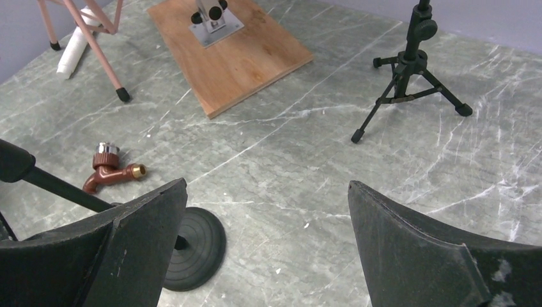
From this vantage point, how far off is pixel (x=78, y=194)?
~0.217 m
Distance of pixel (x=261, y=272) from the lens?
~0.346 m
Given 0.18 m, is pixel (x=384, y=294) nearer the camera than that?
yes
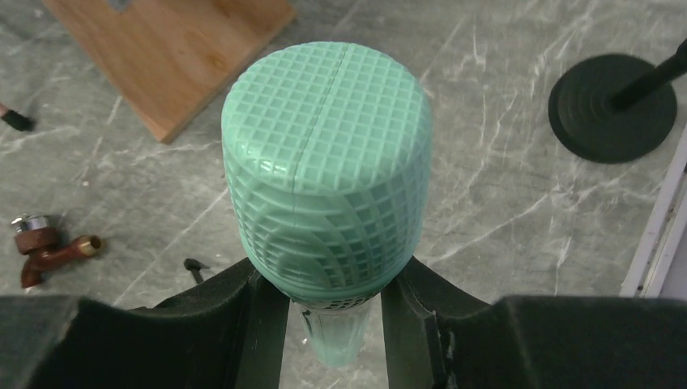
From this vantage point, how far off is pixel (x=641, y=57)?
~0.352 m
Distance of pixel (x=343, y=281) from the lens?
~0.084 m
Given 0.04 m, is pixel (x=279, y=162) nearer the camera than that?
no
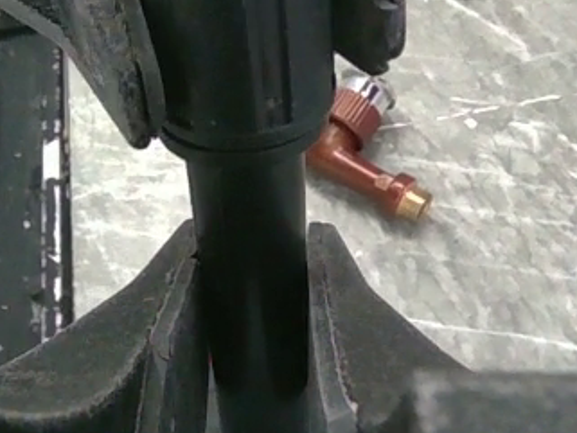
From this vantage point, how far off is pixel (x=45, y=44)?
~0.548 m
Distance of pixel (x=275, y=279) from the lens?
~0.119 m
Given 0.23 m, is pixel (x=310, y=214) nearer the camera than that?
no
